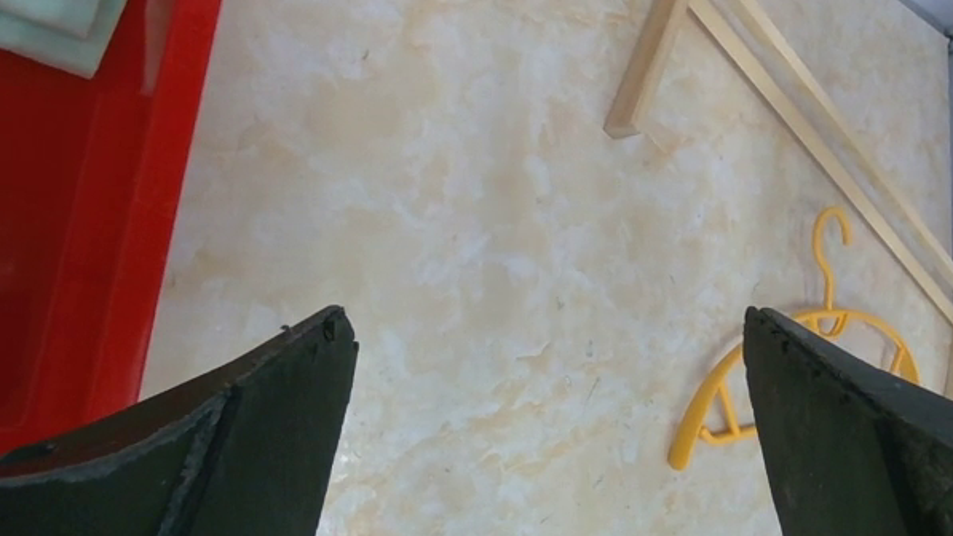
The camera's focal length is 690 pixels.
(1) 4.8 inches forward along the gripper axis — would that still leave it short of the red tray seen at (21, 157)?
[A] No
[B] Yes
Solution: A
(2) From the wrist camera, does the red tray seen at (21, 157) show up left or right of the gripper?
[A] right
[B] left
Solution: B
